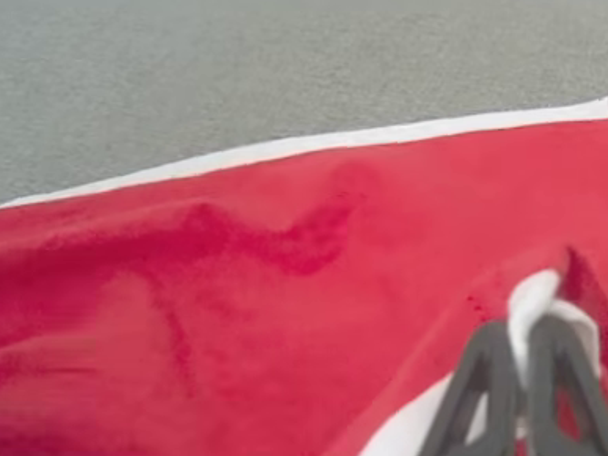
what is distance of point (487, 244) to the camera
about 24.9 centimeters
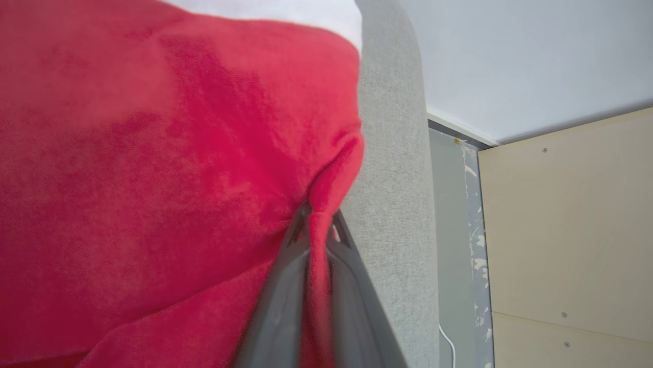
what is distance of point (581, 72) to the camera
about 45.9 centimeters
